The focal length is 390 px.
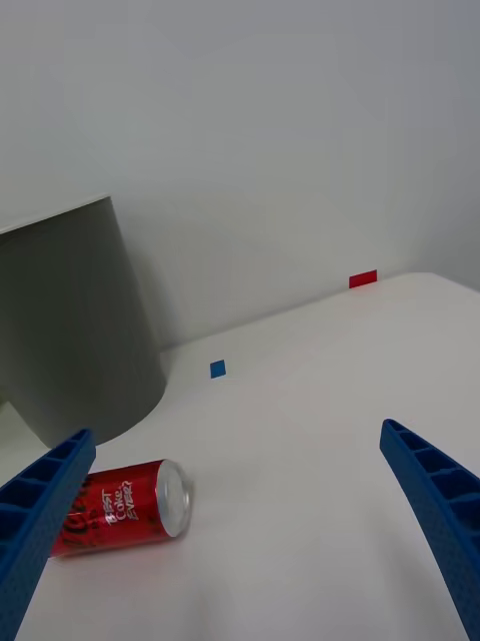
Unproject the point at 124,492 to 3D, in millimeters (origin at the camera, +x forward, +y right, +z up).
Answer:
(265, -77, -116)

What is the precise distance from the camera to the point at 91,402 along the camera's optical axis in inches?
15.41

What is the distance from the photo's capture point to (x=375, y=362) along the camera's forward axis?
0.408 metres

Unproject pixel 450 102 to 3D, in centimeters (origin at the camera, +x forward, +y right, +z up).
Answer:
(49.7, 27.1, 28.0)

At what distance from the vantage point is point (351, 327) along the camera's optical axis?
1.607 feet

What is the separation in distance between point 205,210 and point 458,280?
41.1 cm

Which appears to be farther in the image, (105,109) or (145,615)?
(105,109)

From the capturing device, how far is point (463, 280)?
2.016ft

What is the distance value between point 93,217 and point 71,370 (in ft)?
0.472

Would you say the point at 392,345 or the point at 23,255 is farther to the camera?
the point at 392,345

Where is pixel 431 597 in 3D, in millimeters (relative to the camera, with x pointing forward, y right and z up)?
(206, 102, -146)

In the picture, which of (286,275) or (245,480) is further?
(286,275)

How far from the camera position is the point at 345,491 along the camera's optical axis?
10.98 inches

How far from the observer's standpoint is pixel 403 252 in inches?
22.81

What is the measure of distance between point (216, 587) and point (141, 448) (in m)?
0.172

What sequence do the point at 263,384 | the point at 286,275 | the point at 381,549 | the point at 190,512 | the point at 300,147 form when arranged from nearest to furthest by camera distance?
the point at 381,549 < the point at 190,512 < the point at 263,384 < the point at 300,147 < the point at 286,275

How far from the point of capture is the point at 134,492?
0.862ft

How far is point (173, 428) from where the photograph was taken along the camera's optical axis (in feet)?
1.317

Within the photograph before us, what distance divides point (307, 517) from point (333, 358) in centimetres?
20.3

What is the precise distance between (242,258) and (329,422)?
10.78 inches

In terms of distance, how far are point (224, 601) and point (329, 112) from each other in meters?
0.506

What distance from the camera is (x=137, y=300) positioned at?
42.9 cm

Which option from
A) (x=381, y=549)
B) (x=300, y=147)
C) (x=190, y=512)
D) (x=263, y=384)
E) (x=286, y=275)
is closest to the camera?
(x=381, y=549)
